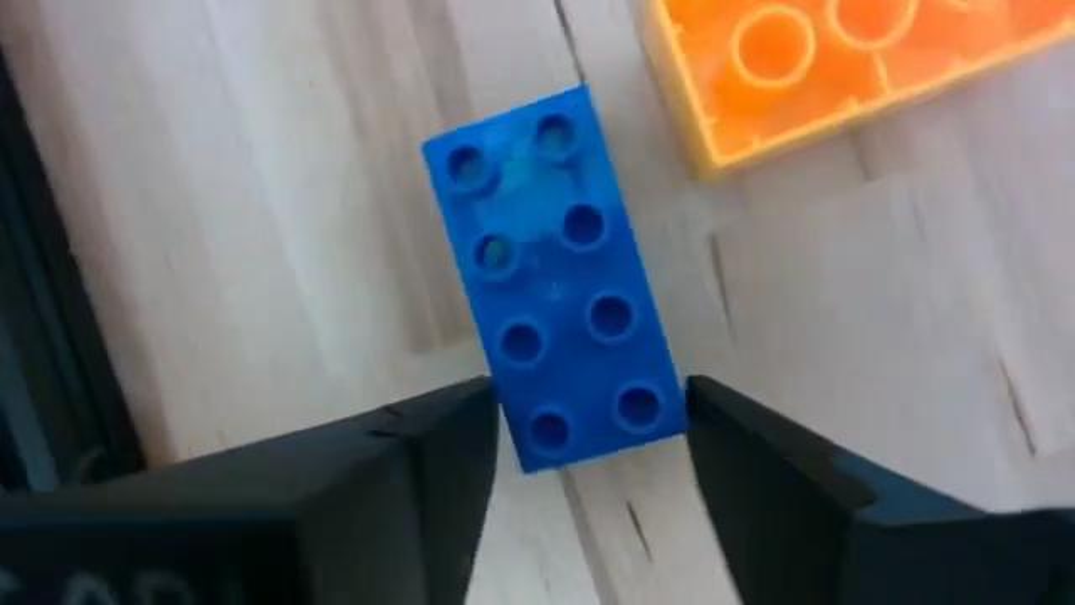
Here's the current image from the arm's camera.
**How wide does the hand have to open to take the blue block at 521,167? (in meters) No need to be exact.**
0.03

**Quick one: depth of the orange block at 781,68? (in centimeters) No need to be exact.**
8

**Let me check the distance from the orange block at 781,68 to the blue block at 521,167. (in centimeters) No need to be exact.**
4

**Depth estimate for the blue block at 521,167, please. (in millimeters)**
82

